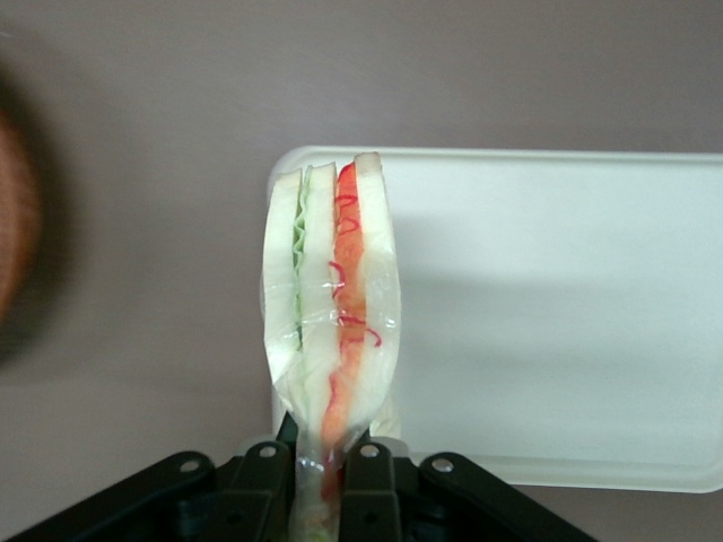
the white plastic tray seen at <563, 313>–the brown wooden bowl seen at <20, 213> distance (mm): 396
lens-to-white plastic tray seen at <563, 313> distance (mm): 341
